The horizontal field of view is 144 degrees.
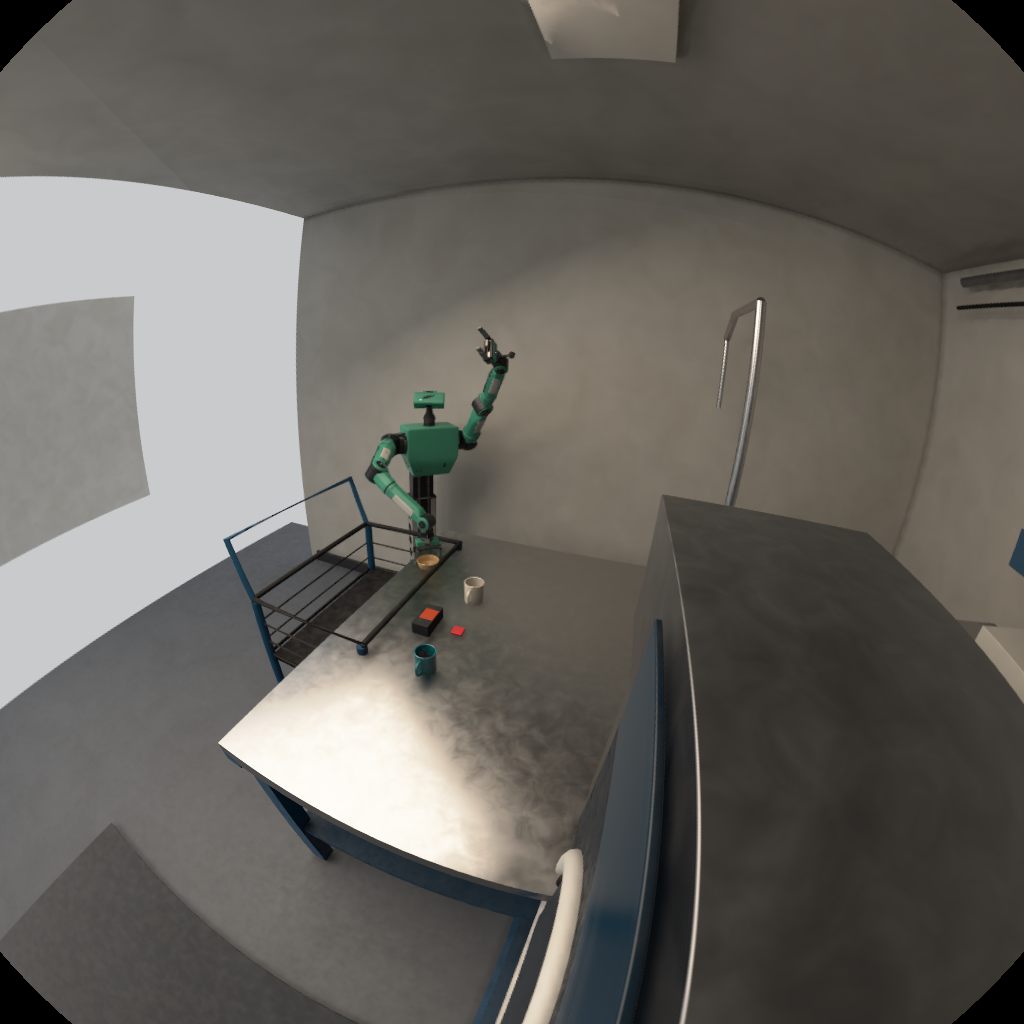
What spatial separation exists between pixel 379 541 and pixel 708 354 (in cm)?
291.6

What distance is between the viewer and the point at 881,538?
2147 mm

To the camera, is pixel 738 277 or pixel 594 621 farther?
pixel 738 277

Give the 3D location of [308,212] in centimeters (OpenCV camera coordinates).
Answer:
(-167.6, -246.7, 241.7)

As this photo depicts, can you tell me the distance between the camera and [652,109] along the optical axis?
1084mm

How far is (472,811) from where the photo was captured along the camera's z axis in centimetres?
81.7

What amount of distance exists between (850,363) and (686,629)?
2849 mm

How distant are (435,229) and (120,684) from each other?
12.843 ft

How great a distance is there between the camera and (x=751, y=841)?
106 mm

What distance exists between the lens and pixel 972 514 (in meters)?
1.308

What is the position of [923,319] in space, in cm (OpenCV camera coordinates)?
(285.2, -133.4, 153.9)

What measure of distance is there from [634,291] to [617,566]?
5.454 ft

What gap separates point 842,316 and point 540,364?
209.5 centimetres

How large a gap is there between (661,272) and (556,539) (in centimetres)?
195.4

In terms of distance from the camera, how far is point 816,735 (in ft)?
0.499

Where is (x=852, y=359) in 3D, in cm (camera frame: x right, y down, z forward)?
(221.9, -99.4, 186.4)

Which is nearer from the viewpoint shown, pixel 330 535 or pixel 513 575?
pixel 513 575

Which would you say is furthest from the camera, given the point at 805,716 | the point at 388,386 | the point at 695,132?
the point at 388,386

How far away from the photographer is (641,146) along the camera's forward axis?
144.3 cm

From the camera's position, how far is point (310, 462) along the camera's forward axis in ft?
10.906

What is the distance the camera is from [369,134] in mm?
1394

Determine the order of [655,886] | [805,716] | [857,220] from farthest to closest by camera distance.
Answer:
[857,220], [805,716], [655,886]

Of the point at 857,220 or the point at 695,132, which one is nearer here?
the point at 695,132
